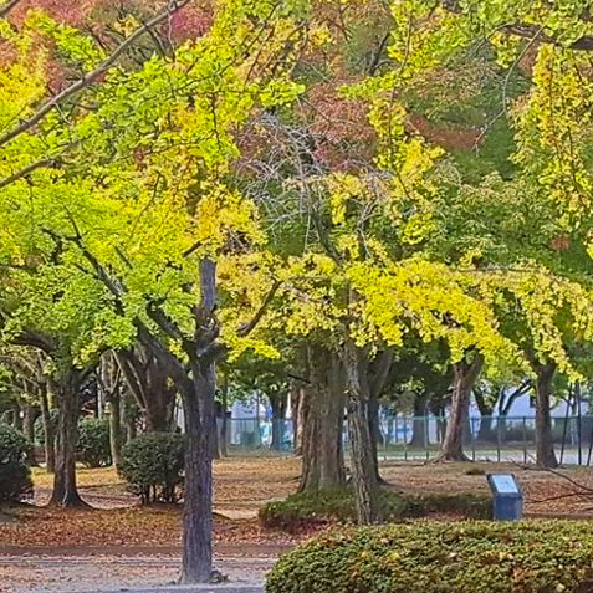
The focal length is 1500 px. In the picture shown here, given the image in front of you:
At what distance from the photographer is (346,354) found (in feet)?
66.6

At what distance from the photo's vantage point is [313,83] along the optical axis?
19.4m

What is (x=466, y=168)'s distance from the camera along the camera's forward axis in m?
22.6

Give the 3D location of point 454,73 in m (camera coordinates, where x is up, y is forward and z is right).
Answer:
(2.67, 18.20, 1.90)

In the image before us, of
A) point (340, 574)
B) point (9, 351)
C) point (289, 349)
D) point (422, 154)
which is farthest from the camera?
point (9, 351)

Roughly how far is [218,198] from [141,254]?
3857 mm

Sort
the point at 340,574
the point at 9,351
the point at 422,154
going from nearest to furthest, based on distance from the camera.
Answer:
the point at 340,574
the point at 422,154
the point at 9,351

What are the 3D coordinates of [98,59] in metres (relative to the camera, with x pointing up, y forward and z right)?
(1.66, 10.73, -1.38)

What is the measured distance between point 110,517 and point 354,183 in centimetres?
1398

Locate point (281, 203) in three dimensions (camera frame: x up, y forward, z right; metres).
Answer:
(1.11, 18.13, -0.17)

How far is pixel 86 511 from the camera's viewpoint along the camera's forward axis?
30057mm

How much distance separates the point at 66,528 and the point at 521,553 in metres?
19.4

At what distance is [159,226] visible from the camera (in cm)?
1557

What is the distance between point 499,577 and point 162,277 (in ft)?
32.2

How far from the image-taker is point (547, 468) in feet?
141

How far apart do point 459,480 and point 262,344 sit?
22.2 m

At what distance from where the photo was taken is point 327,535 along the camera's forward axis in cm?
909

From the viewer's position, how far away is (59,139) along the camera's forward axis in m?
10.3

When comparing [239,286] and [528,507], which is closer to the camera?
[239,286]

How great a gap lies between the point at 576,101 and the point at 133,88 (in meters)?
4.29

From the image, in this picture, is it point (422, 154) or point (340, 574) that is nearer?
point (340, 574)

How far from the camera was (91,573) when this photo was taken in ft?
67.2

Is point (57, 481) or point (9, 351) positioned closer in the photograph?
point (57, 481)
